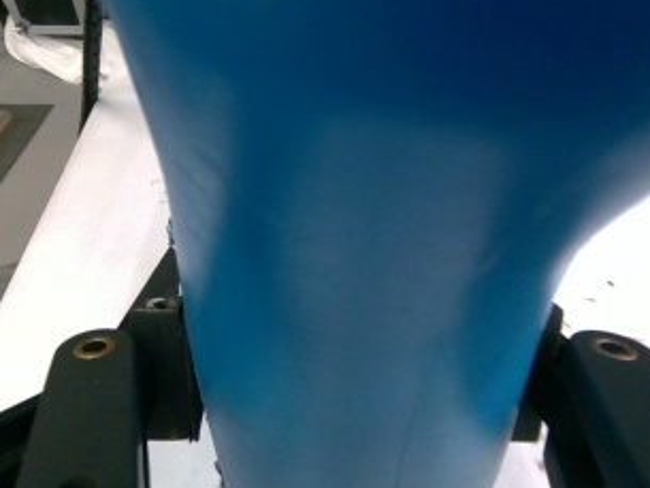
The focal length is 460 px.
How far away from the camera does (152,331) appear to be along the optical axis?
7.6 centimetres

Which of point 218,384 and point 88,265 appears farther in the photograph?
point 88,265

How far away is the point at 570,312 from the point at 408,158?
21.3 cm

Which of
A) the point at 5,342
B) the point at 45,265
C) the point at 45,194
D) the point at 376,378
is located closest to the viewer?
the point at 376,378

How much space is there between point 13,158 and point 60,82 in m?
0.475

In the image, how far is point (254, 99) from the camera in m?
0.041

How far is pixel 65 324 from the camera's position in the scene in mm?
199

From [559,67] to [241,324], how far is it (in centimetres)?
4.5

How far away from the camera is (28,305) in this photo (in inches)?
8.06

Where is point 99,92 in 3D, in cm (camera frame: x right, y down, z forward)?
(-17.4, -11.6, 33.9)

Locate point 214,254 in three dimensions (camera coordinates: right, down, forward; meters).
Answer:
(-0.014, 0.001, 0.056)

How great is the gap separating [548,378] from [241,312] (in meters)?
0.053

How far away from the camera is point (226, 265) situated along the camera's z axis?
0.184 feet

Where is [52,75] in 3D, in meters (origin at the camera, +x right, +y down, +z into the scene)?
(-1.033, -0.639, 1.651)

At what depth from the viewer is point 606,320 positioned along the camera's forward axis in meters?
0.222

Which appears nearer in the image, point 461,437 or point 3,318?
point 461,437

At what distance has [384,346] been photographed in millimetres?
58

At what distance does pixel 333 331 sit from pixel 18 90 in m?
1.954

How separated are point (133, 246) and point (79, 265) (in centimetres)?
2.8

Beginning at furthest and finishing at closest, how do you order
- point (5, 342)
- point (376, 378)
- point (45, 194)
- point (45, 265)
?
point (45, 194) > point (45, 265) > point (5, 342) > point (376, 378)

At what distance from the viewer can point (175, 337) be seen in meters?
0.076

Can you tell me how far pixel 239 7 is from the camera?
0.036m

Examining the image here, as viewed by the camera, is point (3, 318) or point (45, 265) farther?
point (45, 265)
